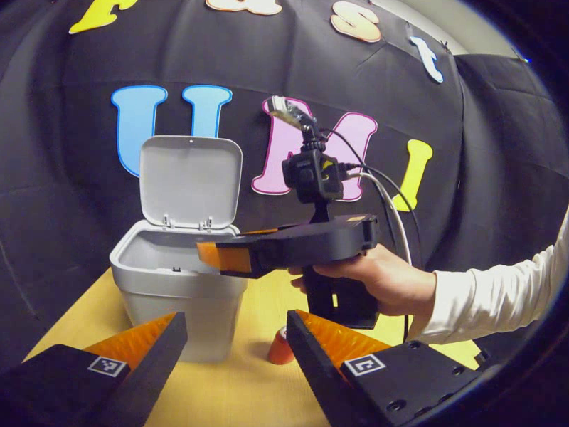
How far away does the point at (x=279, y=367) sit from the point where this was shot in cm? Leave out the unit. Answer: 39.8
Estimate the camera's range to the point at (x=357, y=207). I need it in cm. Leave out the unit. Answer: 74.7
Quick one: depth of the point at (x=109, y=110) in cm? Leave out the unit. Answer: 42.2
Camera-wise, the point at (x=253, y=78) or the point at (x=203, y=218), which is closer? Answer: point at (x=203, y=218)
